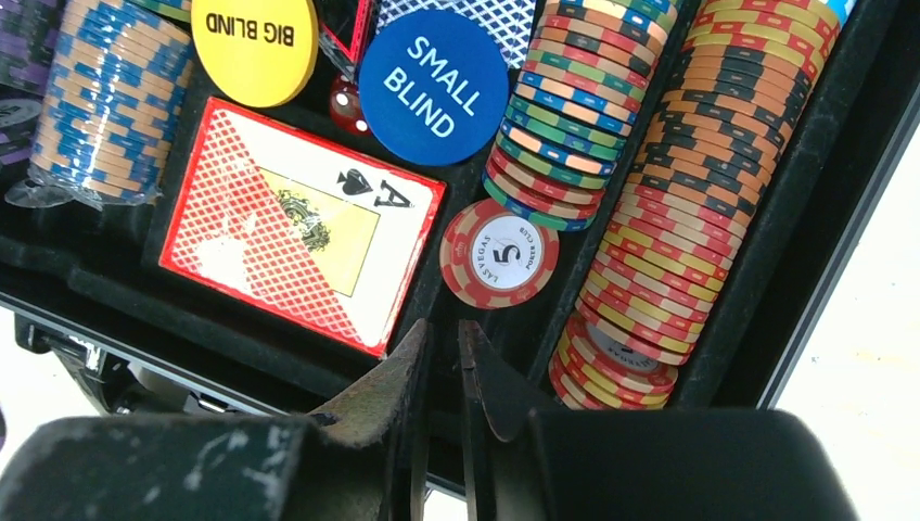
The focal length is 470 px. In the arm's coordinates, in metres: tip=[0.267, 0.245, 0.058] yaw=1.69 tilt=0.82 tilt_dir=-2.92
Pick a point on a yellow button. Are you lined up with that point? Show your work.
Yellow button: at (257, 35)
Where the gripper would land, going straight down: (454, 317)
Error right in the picture: about -0.063 m
Error up in the picture: about 0.094 m
Picture right, in the arm's axes = (cos(yaw), sin(yaw)) = (cos(1.69), sin(1.69)) = (-0.119, 0.993)
Picture up, in the arm's axes = (-sin(yaw), cos(yaw)) = (-0.993, -0.119)
Move = error right * picture right + error up * picture up = -0.063 * (-0.119, 0.993) + 0.094 * (-0.993, -0.119) = (-0.086, -0.074) m
Goal = tip + move = (0.267, 0.245) + (-0.086, -0.074) = (0.181, 0.171) m
Length of the move = sqrt((-0.086)^2 + (-0.074)^2) = 0.113 m
Lined up (within 0.02 m)? 0.113 >= 0.02, so no
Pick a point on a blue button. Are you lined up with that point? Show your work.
Blue button: at (432, 78)
Where the gripper would land, going straight down: (454, 317)
Error right in the picture: about -0.007 m
Error up in the picture: about 0.079 m
Picture right, in the arm's axes = (cos(yaw), sin(yaw)) = (cos(1.69), sin(1.69)) = (-0.119, 0.993)
Picture up, in the arm's axes = (-sin(yaw), cos(yaw)) = (-0.993, -0.119)
Move = error right * picture right + error up * picture up = -0.007 * (-0.119, 0.993) + 0.079 * (-0.993, -0.119) = (-0.078, -0.016) m
Goal = tip + move = (0.267, 0.245) + (-0.078, -0.016) = (0.189, 0.229) m
Length of the move = sqrt((-0.078)^2 + (-0.016)^2) = 0.080 m
Lined up (within 0.02 m)? 0.080 >= 0.02, so no
